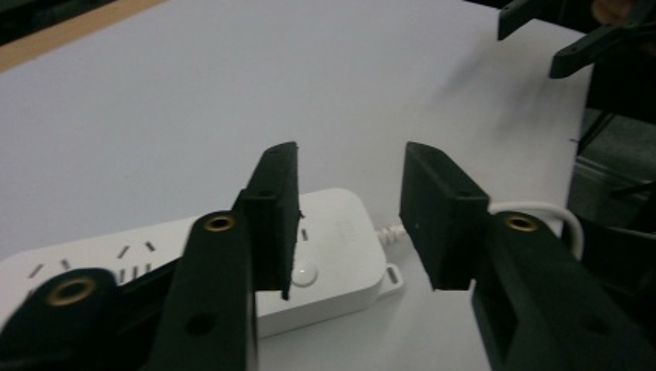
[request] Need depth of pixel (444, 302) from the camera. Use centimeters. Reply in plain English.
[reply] Pixel (444, 302) is at a depth of 19.8 centimeters.
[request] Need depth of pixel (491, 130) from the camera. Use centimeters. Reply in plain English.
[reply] Pixel (491, 130) is at a depth of 29.6 centimeters.
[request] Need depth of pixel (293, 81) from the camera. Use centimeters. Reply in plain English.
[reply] Pixel (293, 81) is at a depth of 33.8 centimeters.
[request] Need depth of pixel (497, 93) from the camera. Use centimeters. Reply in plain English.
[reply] Pixel (497, 93) is at a depth of 33.0 centimeters.
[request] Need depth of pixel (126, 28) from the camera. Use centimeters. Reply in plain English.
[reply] Pixel (126, 28) is at a depth of 40.2 centimeters.
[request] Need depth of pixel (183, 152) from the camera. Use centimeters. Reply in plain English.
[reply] Pixel (183, 152) is at a depth of 27.3 centimeters.
